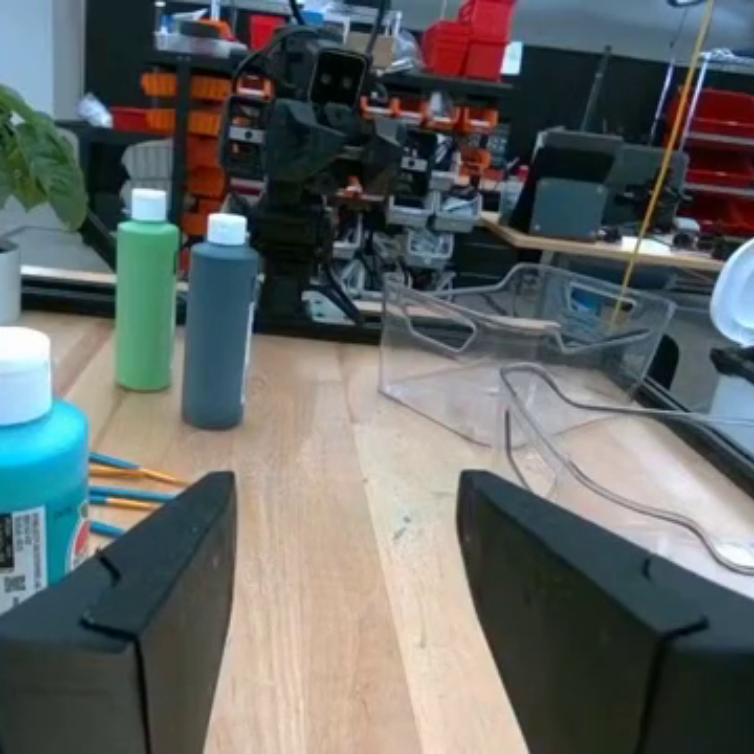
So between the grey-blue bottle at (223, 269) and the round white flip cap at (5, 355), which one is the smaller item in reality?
The round white flip cap.
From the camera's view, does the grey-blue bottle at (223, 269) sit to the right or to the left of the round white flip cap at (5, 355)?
Right.
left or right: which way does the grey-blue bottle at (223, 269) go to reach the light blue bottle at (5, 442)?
Left.
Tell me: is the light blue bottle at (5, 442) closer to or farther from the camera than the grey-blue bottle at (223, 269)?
Closer.
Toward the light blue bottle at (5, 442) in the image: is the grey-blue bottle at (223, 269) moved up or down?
Down.
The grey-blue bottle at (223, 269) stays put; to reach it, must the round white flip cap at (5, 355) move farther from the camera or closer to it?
Farther.
